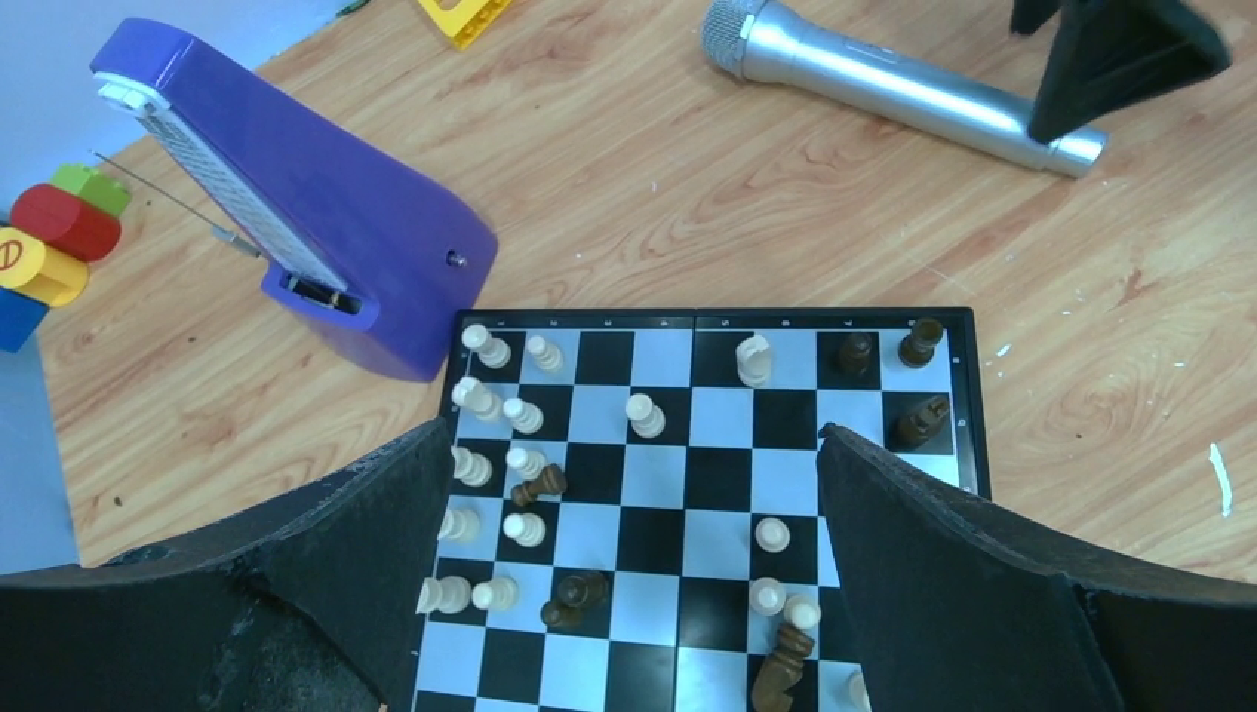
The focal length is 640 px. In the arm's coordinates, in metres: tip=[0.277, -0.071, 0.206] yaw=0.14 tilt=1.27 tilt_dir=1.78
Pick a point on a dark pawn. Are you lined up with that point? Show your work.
Dark pawn: pixel (918, 344)
Where the gripper would land, going straight down: (716, 529)
Offset right in the image ≈ 0.100 m
Offset up in the image ≈ 0.081 m
Image right, in the arm's axes = (cos(yaw), sin(yaw)) = (cos(0.14), sin(0.14)) = (0.990, 0.140)
Image up, in the arm's axes = (-sin(yaw), cos(yaw)) = (-0.140, 0.990)
Move = offset right × image right + offset up × image up = 0.100 × (0.990, 0.140) + 0.081 × (-0.140, 0.990) = (0.088, 0.094) m
Goal = tip + move = (0.277, -0.071) + (0.088, 0.094) = (0.365, 0.023) m
Length of the move = √(0.088² + 0.094²) = 0.129 m
Lined up (within 0.02 m)? 0.129 ≥ 0.02, so no
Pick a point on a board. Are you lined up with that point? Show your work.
Board: pixel (661, 508)
Where the gripper would land, going straight down: (716, 529)
Offset right in the image ≈ -0.027 m
Offset up in the image ≈ 0.011 m
Image right, in the arm's axes = (cos(yaw), sin(yaw)) = (cos(0.14), sin(0.14)) = (0.990, 0.140)
Image up, in the arm's axes = (-sin(yaw), cos(yaw)) = (-0.140, 0.990)
Move = offset right × image right + offset up × image up = -0.027 × (0.990, 0.140) + 0.011 × (-0.140, 0.990) = (-0.028, 0.007) m
Goal = tip + move = (0.277, -0.071) + (-0.028, 0.007) = (0.249, -0.064) m
Length of the move = √((-0.028)² + 0.007²) = 0.029 m
Lined up (within 0.02 m)? 0.029 ≥ 0.02, so no
